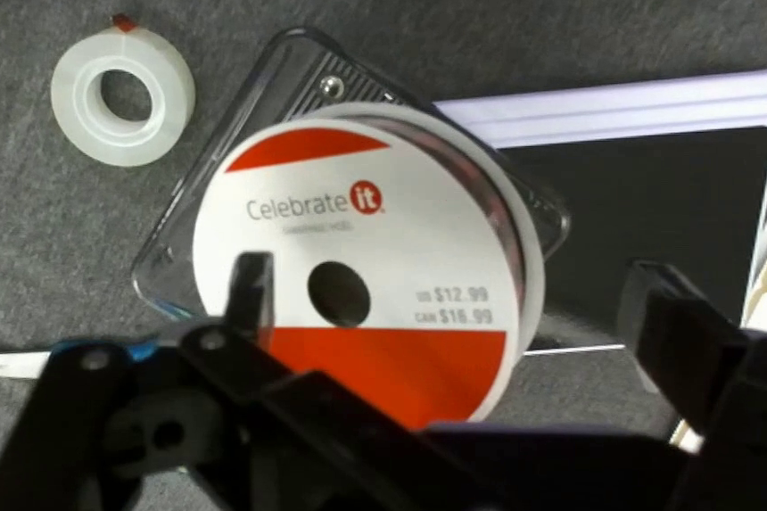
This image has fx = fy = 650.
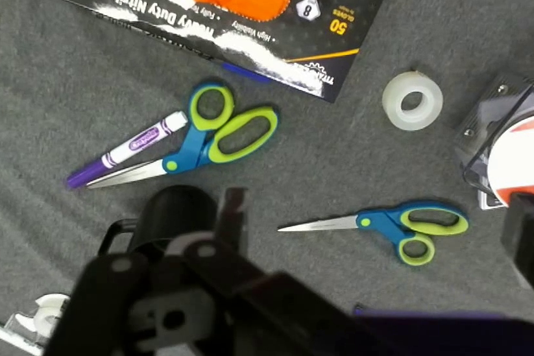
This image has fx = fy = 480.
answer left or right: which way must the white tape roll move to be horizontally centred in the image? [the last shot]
left
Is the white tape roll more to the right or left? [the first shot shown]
left
